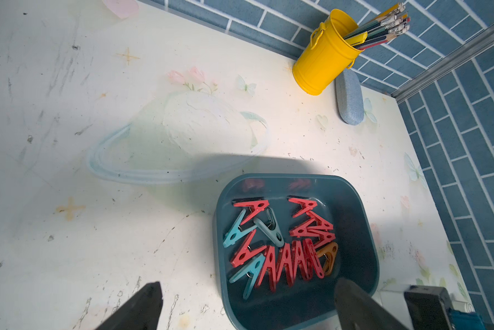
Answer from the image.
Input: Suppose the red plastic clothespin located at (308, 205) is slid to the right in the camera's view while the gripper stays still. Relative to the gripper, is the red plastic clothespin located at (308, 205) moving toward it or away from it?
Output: away from it
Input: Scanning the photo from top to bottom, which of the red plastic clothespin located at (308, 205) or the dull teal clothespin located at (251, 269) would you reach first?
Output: the red plastic clothespin
